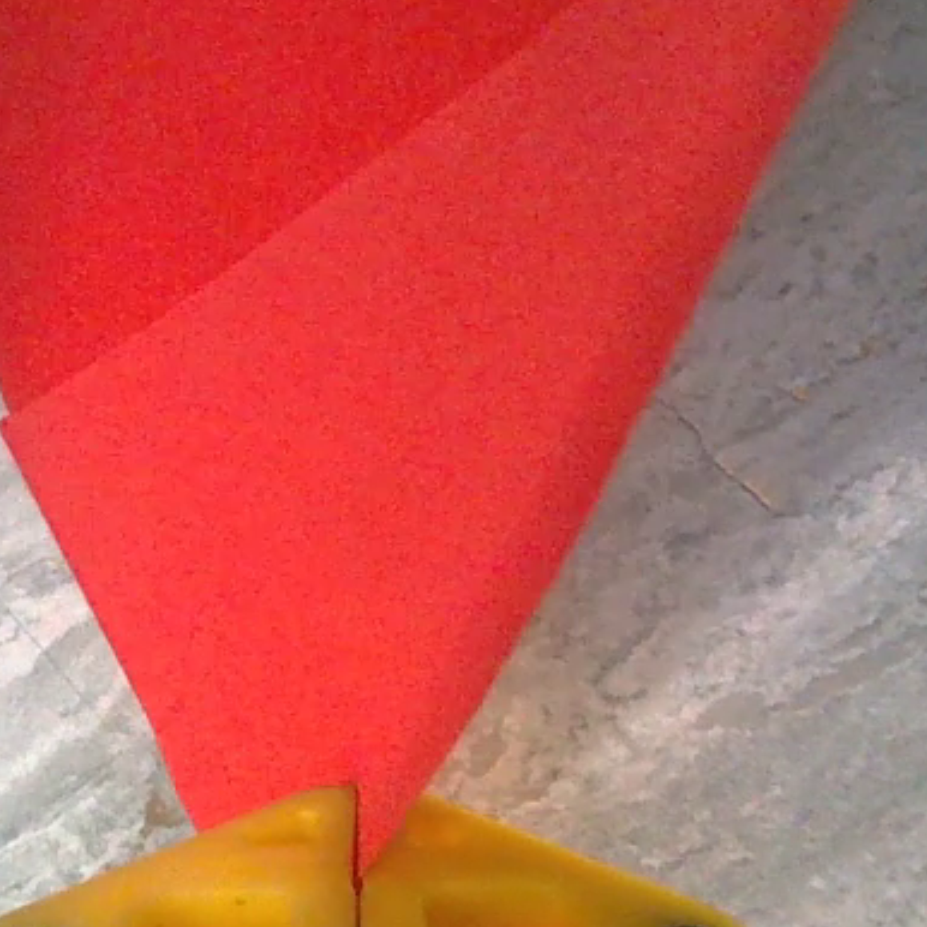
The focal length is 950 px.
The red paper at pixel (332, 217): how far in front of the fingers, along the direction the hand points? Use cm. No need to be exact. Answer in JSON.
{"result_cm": 3}

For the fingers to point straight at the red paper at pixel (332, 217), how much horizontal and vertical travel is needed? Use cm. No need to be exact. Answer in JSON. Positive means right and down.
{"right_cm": 0, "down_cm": -5}

